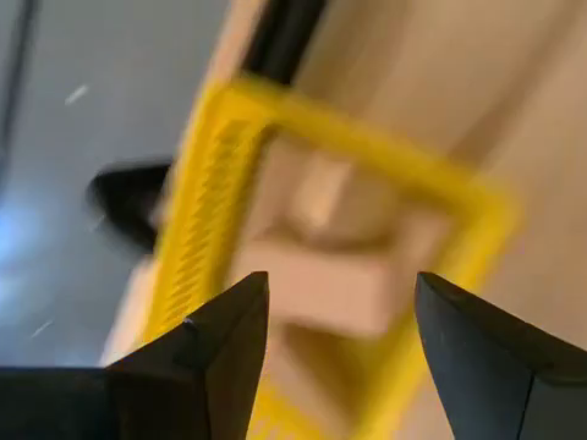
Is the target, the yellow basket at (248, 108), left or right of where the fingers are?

Left

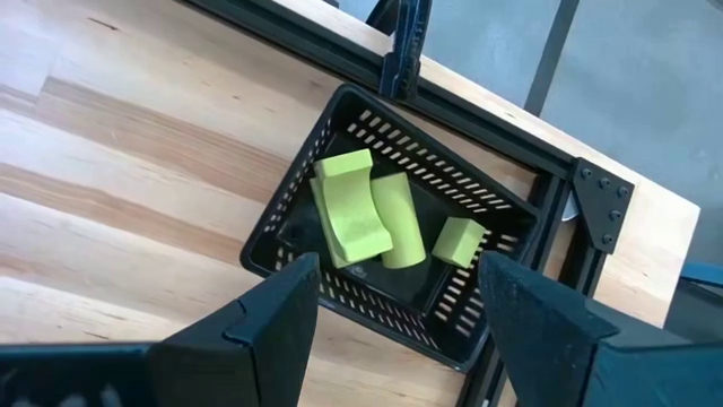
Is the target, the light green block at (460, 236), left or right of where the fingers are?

Right

